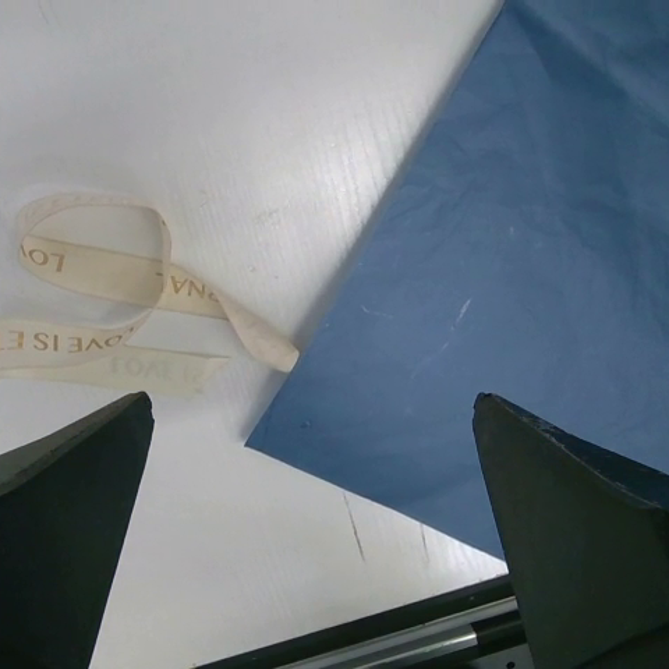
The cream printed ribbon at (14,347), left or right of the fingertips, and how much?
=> 13.9 cm left
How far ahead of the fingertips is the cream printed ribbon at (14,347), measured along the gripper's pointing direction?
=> about 7.7 cm
